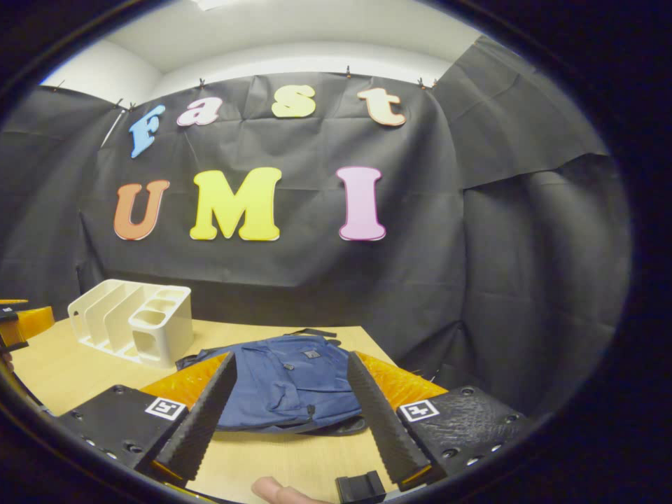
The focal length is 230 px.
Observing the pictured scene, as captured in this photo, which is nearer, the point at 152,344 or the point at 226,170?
the point at 152,344

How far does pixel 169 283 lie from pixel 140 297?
23.4 cm

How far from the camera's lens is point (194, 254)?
2.374ft

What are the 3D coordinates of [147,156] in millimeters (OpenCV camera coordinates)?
(-820, -547, 703)

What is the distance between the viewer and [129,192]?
2.228ft

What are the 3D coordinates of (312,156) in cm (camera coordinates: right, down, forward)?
(-7.0, -41.0, 79.8)

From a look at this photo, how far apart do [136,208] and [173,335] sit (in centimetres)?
70.1

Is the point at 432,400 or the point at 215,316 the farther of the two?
the point at 215,316

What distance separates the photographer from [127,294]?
1.586 ft

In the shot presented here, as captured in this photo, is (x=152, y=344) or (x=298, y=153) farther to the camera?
(x=298, y=153)

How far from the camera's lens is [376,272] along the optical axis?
0.802m

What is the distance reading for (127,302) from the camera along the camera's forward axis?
40.0 centimetres

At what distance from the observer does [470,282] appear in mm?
731

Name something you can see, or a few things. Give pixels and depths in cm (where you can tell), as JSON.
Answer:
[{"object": "bookshelf", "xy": [138, 329], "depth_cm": 32.7}, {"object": "blue schoolbag", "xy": [284, 381], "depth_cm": 30.3}, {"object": "wooden table", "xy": [78, 367]}]

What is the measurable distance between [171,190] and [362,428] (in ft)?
3.415

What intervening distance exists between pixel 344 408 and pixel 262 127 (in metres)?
1.040

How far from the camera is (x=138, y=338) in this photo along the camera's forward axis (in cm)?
33.1

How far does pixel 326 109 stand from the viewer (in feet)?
2.680
